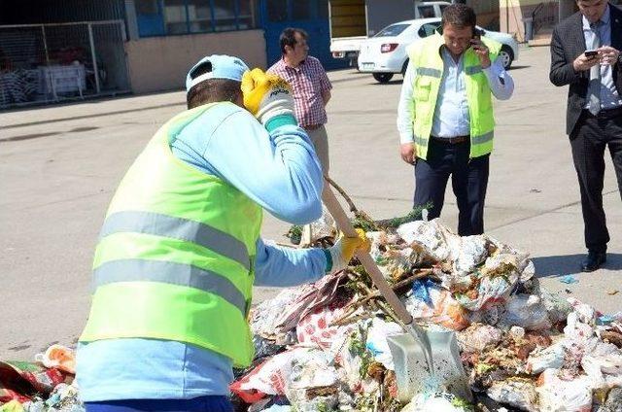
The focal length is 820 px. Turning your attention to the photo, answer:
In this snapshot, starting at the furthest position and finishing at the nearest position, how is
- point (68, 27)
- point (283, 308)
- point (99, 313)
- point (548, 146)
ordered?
point (68, 27) → point (548, 146) → point (283, 308) → point (99, 313)

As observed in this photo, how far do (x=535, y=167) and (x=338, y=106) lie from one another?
28.1 ft

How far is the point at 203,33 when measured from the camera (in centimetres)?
2672

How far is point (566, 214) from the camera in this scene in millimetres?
7332

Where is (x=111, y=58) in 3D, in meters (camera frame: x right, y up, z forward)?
(-6.29, 4.64, 25.84)

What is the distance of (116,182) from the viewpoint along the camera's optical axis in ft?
35.0

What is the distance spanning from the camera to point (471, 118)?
5.36 metres

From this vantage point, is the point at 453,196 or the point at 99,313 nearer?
the point at 99,313

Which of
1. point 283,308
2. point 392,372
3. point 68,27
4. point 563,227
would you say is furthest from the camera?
point 68,27

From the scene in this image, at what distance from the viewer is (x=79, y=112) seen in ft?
69.5

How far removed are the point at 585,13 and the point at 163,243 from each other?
4.23 m

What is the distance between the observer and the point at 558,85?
18.4 ft

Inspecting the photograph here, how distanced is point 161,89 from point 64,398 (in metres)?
23.0

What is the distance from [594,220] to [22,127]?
15634 mm

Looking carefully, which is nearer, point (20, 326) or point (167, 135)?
point (167, 135)

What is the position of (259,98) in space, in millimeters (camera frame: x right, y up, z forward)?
(-145, 299, 2283)

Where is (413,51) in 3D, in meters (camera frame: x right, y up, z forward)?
(0.69, 1.04, 5.49)

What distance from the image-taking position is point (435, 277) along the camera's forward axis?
4.25m

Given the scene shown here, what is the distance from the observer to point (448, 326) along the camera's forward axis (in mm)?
4035

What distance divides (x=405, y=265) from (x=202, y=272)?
7.49 feet

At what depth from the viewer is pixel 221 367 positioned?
2072mm

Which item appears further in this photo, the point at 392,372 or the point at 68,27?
the point at 68,27

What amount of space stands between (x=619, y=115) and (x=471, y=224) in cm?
120
